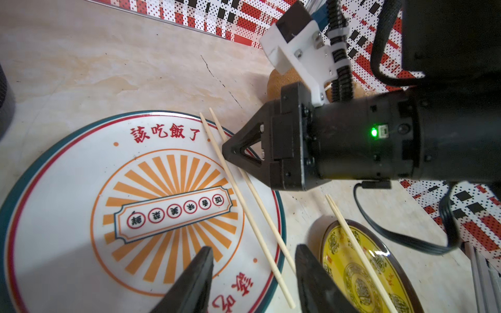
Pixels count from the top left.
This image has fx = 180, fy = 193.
up or down in the cam view to aim at the yellow dish at (340,260) -> Down.
Does the ray from the fingers go within 3.6 centimetres of the tan stick at (275,271)? Return a boolean. -> False
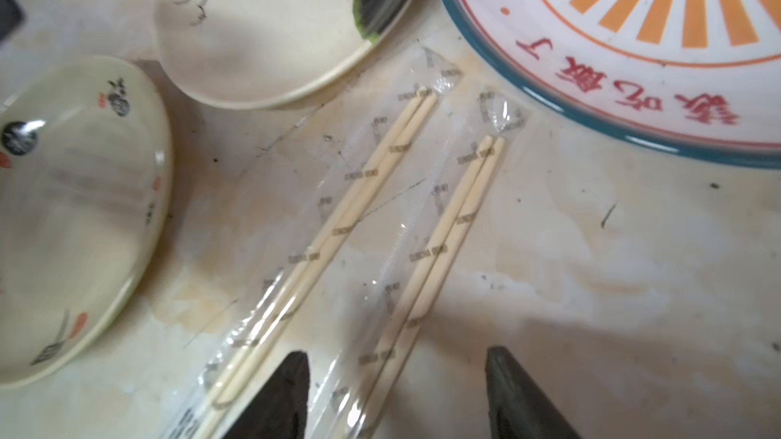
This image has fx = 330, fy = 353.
Does the ray from the fingers go within 1 centimetre of the packaging at (337,324)? Return a boolean. -> False
